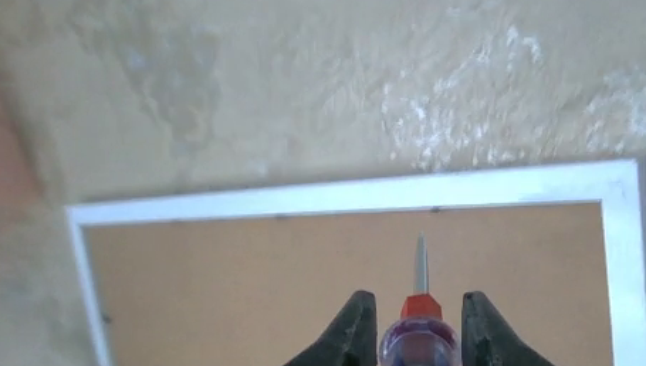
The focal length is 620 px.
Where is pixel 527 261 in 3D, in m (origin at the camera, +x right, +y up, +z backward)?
(0.089, -0.034, -0.258)

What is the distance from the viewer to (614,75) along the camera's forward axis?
0.229 m

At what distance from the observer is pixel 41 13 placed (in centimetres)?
52.9

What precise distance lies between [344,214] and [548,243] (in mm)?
116

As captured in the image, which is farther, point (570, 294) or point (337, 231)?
point (337, 231)

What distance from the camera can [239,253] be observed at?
397mm

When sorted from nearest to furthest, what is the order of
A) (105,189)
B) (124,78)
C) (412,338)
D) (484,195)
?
(412,338), (484,195), (124,78), (105,189)

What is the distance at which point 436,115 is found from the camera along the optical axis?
28.9 cm

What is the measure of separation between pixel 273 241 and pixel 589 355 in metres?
0.194

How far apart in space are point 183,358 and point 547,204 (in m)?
0.311

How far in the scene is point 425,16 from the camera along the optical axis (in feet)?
0.941

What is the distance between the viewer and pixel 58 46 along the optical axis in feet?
1.704

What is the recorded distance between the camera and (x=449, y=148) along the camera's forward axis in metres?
0.286

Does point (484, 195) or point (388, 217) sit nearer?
point (484, 195)

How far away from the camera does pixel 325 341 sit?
0.108 m

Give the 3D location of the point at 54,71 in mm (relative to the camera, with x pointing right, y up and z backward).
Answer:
(-206, 85, -531)

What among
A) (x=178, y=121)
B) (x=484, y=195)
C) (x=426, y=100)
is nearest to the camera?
(x=484, y=195)

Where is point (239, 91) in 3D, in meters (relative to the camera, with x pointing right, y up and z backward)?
(-0.047, 0.053, -0.383)

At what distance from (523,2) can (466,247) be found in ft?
0.359

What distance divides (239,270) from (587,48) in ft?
0.824

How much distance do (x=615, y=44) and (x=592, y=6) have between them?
0.059 feet

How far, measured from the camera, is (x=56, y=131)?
0.545m
